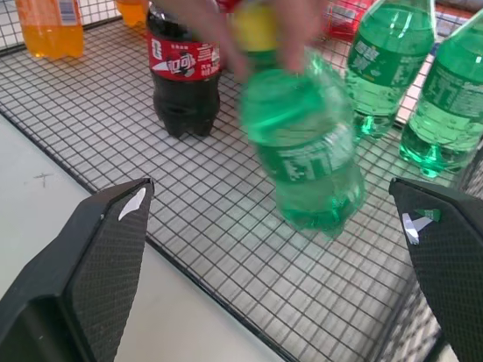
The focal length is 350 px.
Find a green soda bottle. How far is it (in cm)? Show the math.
Position in the image: (394, 38)
Edges: (360, 24), (425, 57)
Size in the image = √((425 - 360)² + (57 - 24)²) = 73 px
Physical size ≈ 5.9 cm
Distance from the camera = focal length · physical size / size in the image = 350 · 5.9 / 73 = 28.3 cm
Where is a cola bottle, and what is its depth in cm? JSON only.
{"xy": [184, 64], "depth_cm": 27.0}
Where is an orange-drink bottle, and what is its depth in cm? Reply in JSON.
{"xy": [131, 5], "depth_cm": 45.6}
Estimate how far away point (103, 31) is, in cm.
47.9
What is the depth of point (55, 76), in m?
0.40
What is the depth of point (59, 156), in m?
0.30
